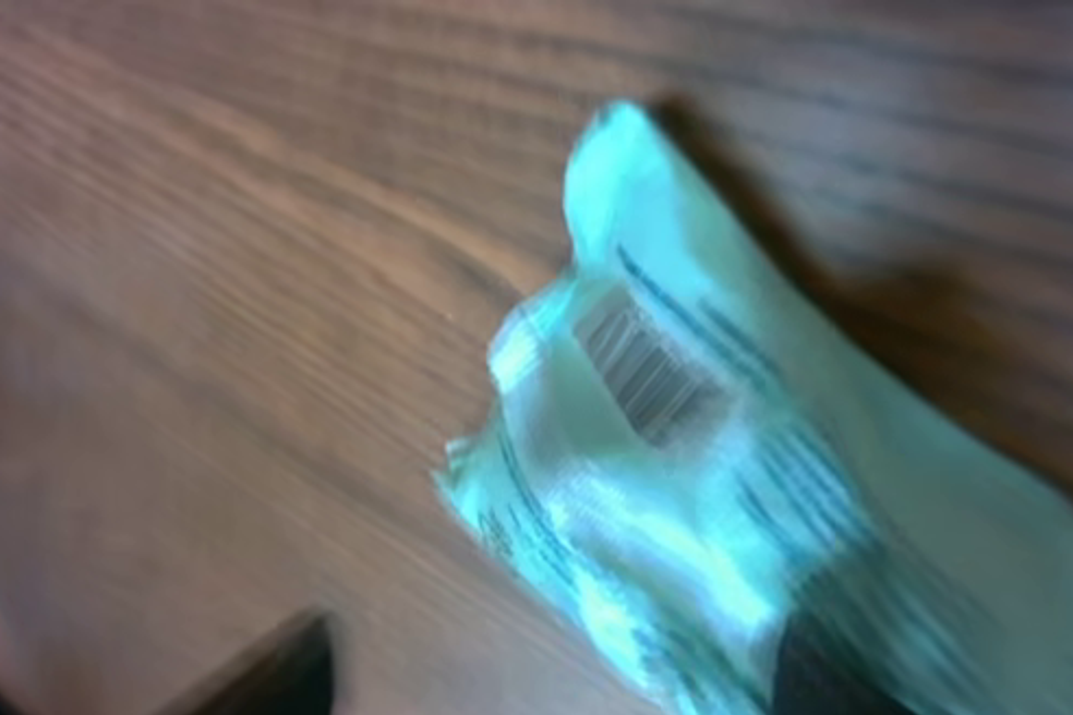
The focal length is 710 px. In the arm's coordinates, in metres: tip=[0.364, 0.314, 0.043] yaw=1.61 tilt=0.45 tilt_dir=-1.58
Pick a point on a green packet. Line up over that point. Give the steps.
Green packet: at (709, 480)
Going straight down, the gripper lands at: (592, 583)
Error right in the image: about 0.015 m
Error up in the image: about 0.021 m
Image right, in the arm's axes = (cos(yaw), sin(yaw)) = (cos(1.61), sin(1.61)) = (-0.039, 0.999)
Image up, in the arm's axes = (-sin(yaw), cos(yaw)) = (-0.999, -0.039)
Move = error right * image right + error up * image up = 0.015 * (-0.039, 0.999) + 0.021 * (-0.999, -0.039) = (-0.022, 0.014) m
New position = tip + move = (0.364, 0.314) + (-0.022, 0.014) = (0.342, 0.328) m
Distance to move = sqrt((-0.022)^2 + 0.014^2) = 0.026 m
Lined up before the move (within 0.02 m)? 0.026 >= 0.02, so no
